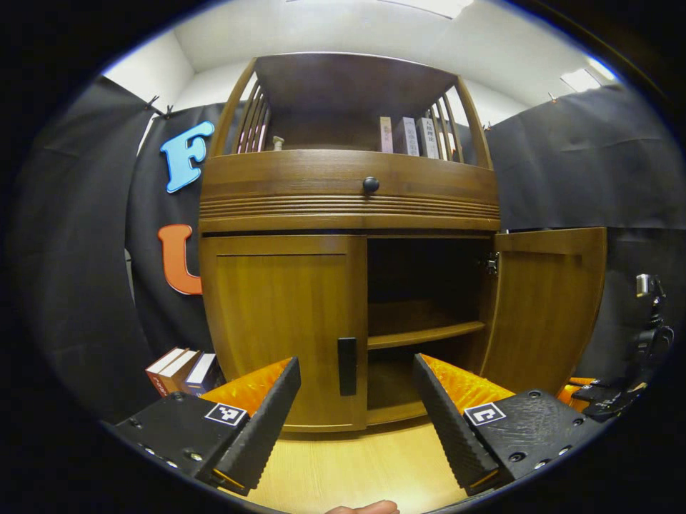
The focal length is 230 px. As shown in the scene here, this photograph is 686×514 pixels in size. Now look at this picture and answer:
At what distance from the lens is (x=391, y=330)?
1.399 ft

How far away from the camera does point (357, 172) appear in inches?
13.48

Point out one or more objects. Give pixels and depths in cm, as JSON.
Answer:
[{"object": "round knob", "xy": [371, 185], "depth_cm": 33.2}, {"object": "wooden shoe cabinet", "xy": [348, 203], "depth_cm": 34.1}, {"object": "dark vertical handle", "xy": [346, 365], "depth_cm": 34.4}, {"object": "inner shelf", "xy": [426, 333], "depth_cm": 39.2}]

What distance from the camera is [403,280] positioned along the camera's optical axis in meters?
0.682

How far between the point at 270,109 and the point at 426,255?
2.566 ft

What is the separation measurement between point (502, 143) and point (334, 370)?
1387 millimetres

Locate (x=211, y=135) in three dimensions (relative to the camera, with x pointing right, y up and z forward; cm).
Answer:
(-55.7, 56.3, 70.6)

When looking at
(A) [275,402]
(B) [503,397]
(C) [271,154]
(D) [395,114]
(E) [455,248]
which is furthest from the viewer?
(D) [395,114]

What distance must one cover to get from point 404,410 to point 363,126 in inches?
41.00

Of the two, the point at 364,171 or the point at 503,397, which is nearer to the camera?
the point at 503,397

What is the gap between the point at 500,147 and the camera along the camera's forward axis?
2.937 ft

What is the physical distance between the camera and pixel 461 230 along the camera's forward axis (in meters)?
0.368

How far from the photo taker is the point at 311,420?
1.237ft

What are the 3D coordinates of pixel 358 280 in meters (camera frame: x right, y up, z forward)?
(0.024, -0.043, 0.356)

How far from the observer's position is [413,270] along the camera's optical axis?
68.1 centimetres

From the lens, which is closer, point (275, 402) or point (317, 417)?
point (275, 402)

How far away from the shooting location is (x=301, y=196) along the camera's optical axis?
0.331 meters

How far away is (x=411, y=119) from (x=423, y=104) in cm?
13.0
